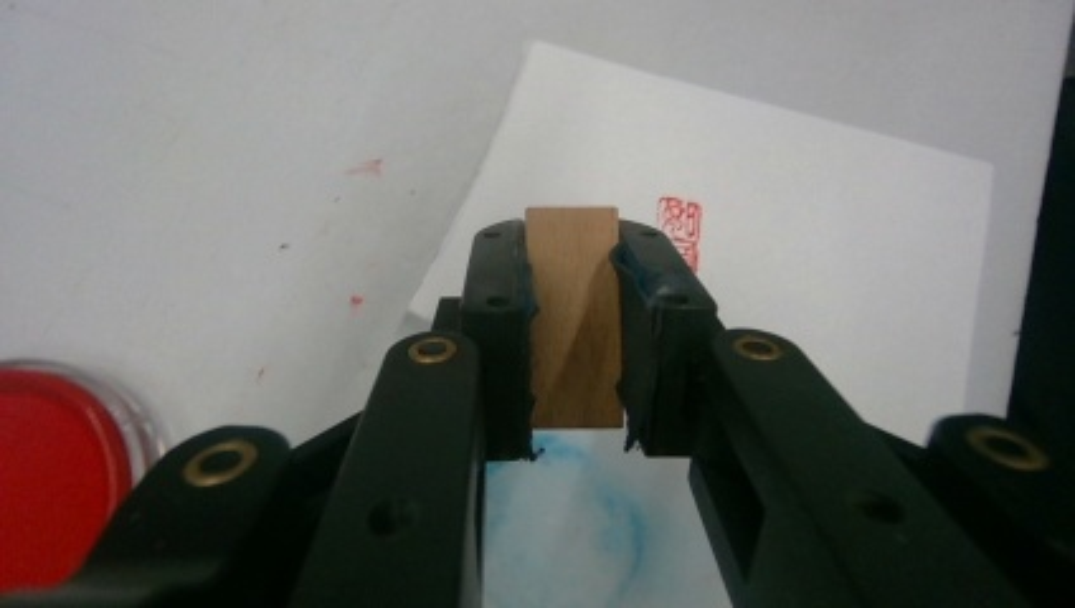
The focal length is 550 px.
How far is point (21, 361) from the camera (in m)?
0.151
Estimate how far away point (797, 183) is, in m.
0.166
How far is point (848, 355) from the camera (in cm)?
15.4
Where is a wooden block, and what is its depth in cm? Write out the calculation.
Pixel: (571, 234)
Endpoints: (571, 207), (576, 425)
Size in the image = sqrt((576 - 571)**2 + (425 - 207)**2) = 218 px
True size ~ 4.1 cm
Distance from the camera = focal length * true size / size in the image = 550 * 4.1 / 218 = 10.3 cm
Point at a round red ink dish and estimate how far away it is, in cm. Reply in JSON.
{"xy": [79, 437], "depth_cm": 14.3}
